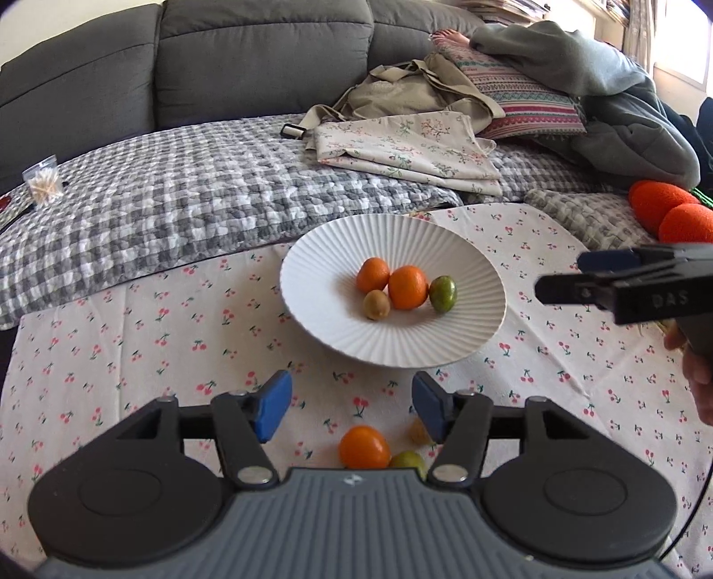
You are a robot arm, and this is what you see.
Relative to the white ribbed plate located at [321, 276], which way is the green fruit located at [442, 293] in the photo: right or left?
[A] right
[B] left
Answer:
A
Toward the brown kiwi located at [377, 304], how far does the green fruit located at [442, 293] need to go in each camera direction: left/right, up/down, forward/back?
[A] 6 cm to the right, 1 cm down, 0 cm back
[B] 6 cm to the left, 1 cm down, 0 cm back
Answer:
B
If the fingers spread to 5 cm, is the brown kiwi too wide for them?
[A] Yes
[B] No
Answer:
B
